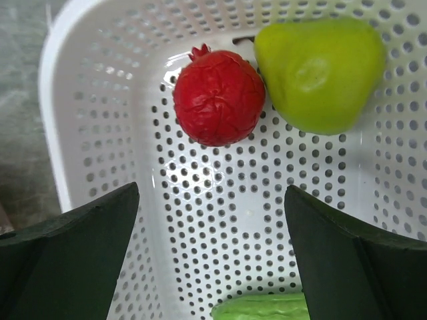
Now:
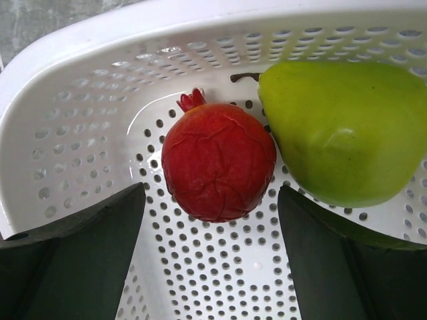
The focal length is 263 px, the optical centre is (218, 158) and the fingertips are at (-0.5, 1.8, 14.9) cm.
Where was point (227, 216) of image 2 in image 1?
[223, 130]
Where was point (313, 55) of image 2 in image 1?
[295, 19]
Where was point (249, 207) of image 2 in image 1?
[241, 126]
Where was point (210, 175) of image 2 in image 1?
[210, 93]
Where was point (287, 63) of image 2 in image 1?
[275, 25]
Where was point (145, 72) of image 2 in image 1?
[167, 24]
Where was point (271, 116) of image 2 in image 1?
[261, 61]
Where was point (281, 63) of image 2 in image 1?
[271, 27]
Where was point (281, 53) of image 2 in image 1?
[270, 20]
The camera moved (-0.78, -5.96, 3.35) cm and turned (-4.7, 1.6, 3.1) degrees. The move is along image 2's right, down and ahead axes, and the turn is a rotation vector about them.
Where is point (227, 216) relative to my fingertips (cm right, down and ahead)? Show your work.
In image 1: (223, 130)
Lens distortion: small
With the camera's turn undone = (223, 130) rotated by (4.7, -1.6, -3.1) degrees = (214, 108)
Shift in y = 108 - 216 = -108 px
Pixels from centre = 108 - 158 = -50 px
Depth = (focal length * move down - pixels from centre * move ahead) / shift = (263 * (-5.96) - (-50) * 3.35) / (-108) = (-1567.48 - (-167.5)) / (-108) = -1399.98 / (-108) = 13.0 cm
Right of the camera = (x - centre x) * depth / focal length = (227 - 218) * 13.0 / 263 = 0.4 cm
Down from the camera = (y - centre y) * depth / focal length = (216 - 158) * 13.0 / 263 = 2.9 cm
Offset = (right, down, depth) - fingertips = (0.4, 2.9, 13.0) - (-0.5, 1.8, 14.9) = (0.9, 1.1, -1.9) cm
Between the fingers? yes
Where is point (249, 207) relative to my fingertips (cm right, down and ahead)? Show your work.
In image 1: (241, 126)
Lens distortion: small
With the camera's turn undone = (241, 126) rotated by (4.7, -1.6, -3.1) degrees = (232, 103)
Shift in y = 103 - 207 = -104 px
Pixels from centre = 103 - 158 = -55 px
Depth = (focal length * move down - pixels from centre * move ahead) / shift = (263 * (-5.96) - (-55) * 3.35) / (-104) = (-1567.48 - (-184.25)) / (-104) = -1383.23 / (-104) = 13.3 cm
Right of the camera = (x - centre x) * depth / focal length = (249 - 218) * 13.3 / 263 = 1.6 cm
Down from the camera = (y - centre y) * depth / focal length = (207 - 158) * 13.3 / 263 = 2.5 cm
Offset = (right, down, depth) - fingertips = (1.6, 2.5, 13.3) - (-0.5, 1.8, 14.9) = (2.1, 0.7, -1.6) cm
Between the fingers? maybe
